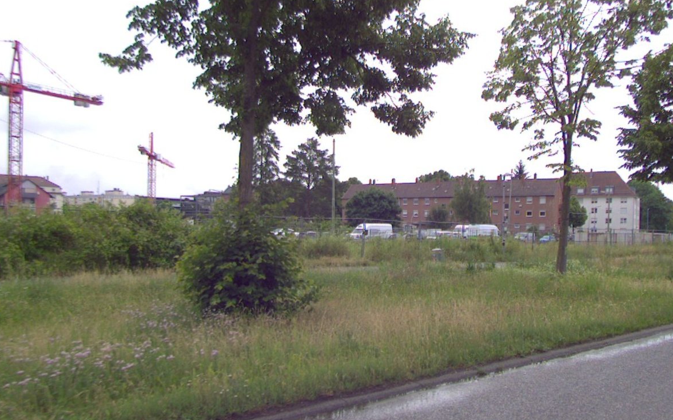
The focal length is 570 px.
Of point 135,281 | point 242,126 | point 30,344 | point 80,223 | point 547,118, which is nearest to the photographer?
point 30,344

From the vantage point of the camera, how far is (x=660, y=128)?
21383mm

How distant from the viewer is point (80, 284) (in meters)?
11.6

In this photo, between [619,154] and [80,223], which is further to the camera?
[619,154]

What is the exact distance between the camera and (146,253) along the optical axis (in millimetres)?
17973

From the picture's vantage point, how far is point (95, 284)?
39.5ft

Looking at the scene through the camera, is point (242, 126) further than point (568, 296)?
No

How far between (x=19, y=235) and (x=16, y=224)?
71 cm

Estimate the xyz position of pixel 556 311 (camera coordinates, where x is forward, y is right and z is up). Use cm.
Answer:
(957, 377, -168)

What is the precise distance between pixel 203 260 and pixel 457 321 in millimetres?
4216

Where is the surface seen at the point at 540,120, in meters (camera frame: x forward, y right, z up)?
(17.67, 6.35, 2.67)

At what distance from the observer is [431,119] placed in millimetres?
10307

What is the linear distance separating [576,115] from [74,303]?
13.5m

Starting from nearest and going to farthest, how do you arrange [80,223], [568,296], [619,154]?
[568,296] < [80,223] < [619,154]

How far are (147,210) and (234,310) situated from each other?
39.6 ft

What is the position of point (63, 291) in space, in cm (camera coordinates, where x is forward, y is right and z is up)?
(1139, -543, -156)

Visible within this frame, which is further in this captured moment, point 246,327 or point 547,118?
point 547,118

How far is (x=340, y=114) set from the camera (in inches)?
402

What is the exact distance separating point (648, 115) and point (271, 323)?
19058 millimetres

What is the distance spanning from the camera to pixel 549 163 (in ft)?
51.8

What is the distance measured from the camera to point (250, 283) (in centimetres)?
866

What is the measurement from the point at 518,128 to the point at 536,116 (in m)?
2.60

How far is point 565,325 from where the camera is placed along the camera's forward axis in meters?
8.47
